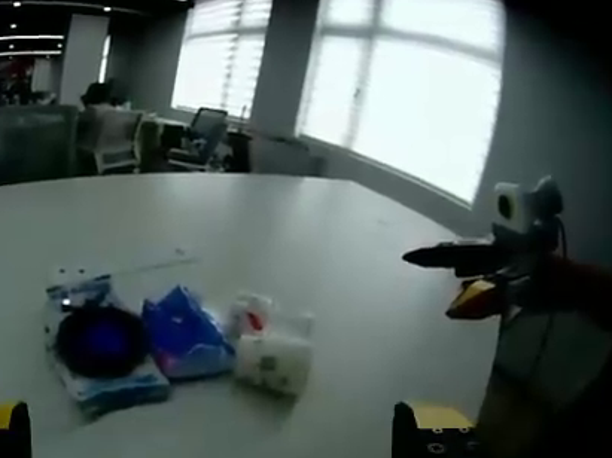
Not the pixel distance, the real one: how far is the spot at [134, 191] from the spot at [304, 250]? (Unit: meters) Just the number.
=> 0.496
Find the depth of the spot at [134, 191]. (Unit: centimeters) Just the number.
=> 77.7
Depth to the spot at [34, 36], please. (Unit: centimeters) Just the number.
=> 327.4
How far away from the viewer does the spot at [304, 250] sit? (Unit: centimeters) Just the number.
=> 68.6
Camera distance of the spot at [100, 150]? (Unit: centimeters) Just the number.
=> 228.3
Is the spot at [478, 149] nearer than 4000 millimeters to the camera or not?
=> yes
